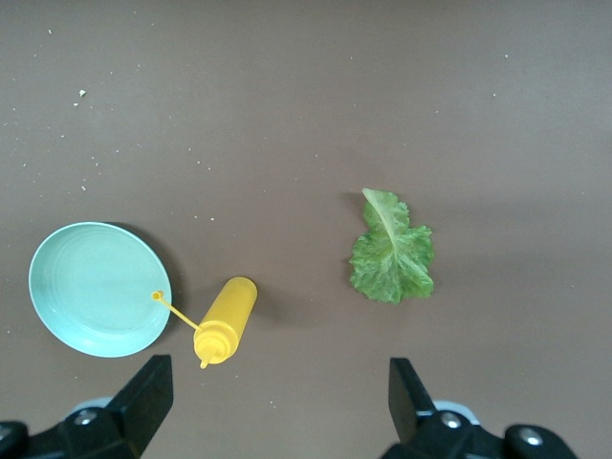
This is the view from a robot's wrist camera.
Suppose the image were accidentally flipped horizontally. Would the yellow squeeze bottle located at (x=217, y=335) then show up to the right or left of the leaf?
right
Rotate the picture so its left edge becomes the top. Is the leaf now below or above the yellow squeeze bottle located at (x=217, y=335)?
below
